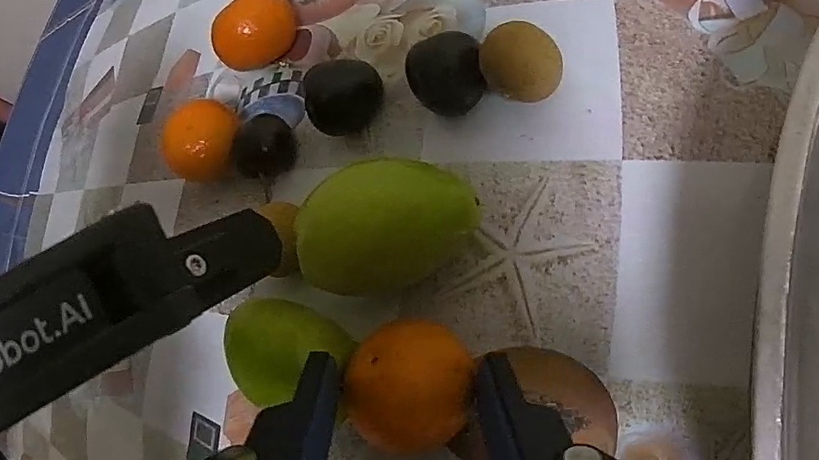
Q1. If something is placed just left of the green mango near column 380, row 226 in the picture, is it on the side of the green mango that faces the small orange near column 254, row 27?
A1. Yes.

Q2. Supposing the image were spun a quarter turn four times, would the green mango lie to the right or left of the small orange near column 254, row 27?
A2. Right.

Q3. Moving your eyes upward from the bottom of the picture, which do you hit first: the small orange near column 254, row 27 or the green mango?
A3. The green mango.

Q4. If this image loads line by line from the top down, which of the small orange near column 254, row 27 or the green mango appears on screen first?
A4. The small orange.

